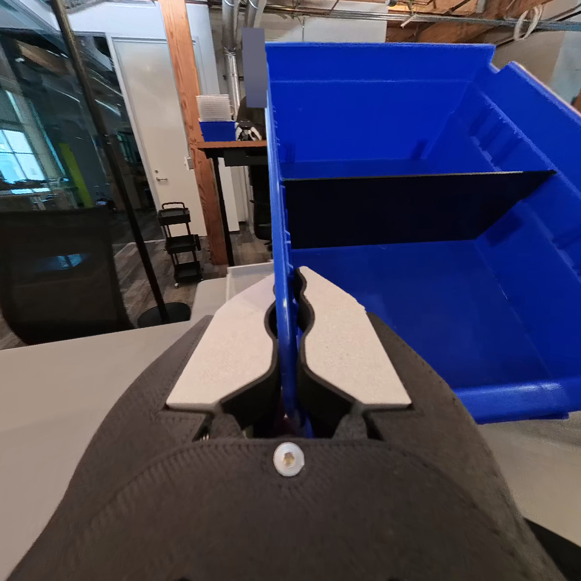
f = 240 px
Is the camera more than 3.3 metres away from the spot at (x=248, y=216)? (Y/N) Y
